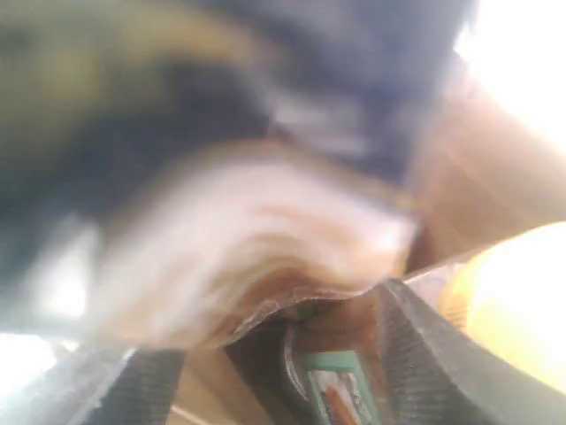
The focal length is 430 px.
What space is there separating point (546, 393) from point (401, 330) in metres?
0.031

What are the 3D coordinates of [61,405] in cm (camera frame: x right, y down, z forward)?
(-3.1, 3.0, 6.2)

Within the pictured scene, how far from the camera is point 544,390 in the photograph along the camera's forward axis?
0.227 ft

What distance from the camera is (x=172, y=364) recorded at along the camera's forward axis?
99 millimetres

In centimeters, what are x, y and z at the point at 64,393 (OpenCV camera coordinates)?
(-3.3, 3.0, 6.6)

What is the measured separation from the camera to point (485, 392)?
68 millimetres

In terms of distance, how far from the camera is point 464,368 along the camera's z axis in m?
0.076

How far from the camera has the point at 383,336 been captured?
10.6cm

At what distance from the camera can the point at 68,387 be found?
68 mm

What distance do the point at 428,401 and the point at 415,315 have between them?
0.063 feet

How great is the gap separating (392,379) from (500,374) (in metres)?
0.031

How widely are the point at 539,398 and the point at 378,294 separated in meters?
0.047

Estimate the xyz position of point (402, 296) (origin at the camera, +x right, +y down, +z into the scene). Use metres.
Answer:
(0.029, 0.024, 0.105)

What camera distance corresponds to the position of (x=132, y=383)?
0.073 meters

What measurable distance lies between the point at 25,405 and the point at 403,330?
7.0cm

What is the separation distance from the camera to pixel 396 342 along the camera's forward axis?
3.82 inches

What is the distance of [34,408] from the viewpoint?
0.199 ft
